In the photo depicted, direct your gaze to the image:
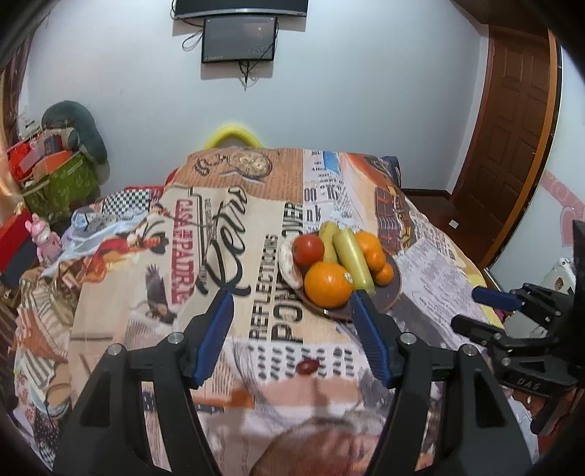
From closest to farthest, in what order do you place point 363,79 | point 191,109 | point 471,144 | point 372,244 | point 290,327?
point 290,327 < point 372,244 < point 191,109 < point 363,79 < point 471,144

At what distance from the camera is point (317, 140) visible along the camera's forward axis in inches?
55.00

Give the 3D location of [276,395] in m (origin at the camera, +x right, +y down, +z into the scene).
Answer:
(-0.019, 0.177, 0.203)

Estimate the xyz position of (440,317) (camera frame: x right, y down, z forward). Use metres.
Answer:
(0.247, 0.136, 0.300)

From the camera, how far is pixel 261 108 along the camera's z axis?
1181mm

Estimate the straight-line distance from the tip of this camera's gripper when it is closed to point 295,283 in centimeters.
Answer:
18.2

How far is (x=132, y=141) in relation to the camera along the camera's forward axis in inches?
41.51

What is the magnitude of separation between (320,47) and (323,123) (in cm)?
52.6

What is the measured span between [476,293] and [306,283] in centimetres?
21.1

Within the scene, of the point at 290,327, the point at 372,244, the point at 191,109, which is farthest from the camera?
the point at 191,109

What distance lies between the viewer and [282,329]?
0.903 ft

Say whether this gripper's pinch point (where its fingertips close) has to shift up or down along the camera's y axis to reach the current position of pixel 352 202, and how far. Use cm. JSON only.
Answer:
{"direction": "up", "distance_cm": 11.6}

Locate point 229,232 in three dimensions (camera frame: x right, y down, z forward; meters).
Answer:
(-0.114, -0.006, 0.394)

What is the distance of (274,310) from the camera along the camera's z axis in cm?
29.7

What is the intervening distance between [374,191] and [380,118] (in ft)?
3.757

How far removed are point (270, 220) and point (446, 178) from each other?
7.352ft

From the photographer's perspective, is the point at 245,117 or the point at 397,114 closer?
the point at 245,117

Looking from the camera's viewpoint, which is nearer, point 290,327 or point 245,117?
point 290,327

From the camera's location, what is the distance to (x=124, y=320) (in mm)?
237

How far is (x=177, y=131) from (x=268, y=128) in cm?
56.2

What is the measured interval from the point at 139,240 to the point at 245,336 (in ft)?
0.796

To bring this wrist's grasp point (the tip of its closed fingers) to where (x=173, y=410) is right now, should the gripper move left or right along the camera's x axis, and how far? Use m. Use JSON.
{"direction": "left", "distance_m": 0.034}

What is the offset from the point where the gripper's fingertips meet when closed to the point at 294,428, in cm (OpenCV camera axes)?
(0.2, 16.3, 3.8)

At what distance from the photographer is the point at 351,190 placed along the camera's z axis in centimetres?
56.3

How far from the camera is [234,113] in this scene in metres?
1.159

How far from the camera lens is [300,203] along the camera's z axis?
1.726ft

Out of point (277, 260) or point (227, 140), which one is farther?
point (227, 140)
